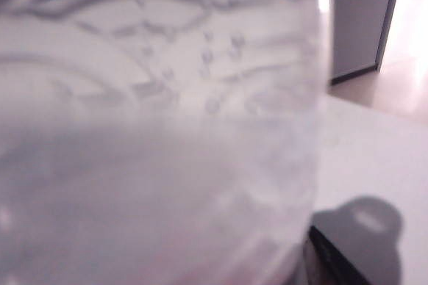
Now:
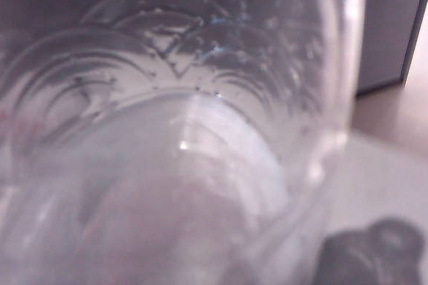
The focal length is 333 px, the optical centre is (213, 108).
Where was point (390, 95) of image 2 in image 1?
[367, 80]
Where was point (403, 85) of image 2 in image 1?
[378, 71]
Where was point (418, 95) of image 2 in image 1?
[393, 81]
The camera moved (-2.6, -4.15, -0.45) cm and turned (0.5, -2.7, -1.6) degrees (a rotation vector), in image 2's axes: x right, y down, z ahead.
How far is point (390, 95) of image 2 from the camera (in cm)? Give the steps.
In image 1: (367, 80)
Lens distortion: small
Corrected for the turn = (367, 80) rotated by (-0.5, 2.7, 1.6) degrees = (387, 87)
Parallax in y = 87 - 95 = -8 px, too small to triangulate
Depth ≈ 208.1 cm
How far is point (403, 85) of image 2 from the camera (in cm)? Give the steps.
In image 1: (378, 71)
Lens distortion: small
Corrected for the turn = (378, 71) rotated by (-0.5, 2.7, 1.6) degrees = (399, 78)
Parallax in y = 78 - 85 = -7 px, too small to triangulate
Depth ≈ 218.3 cm
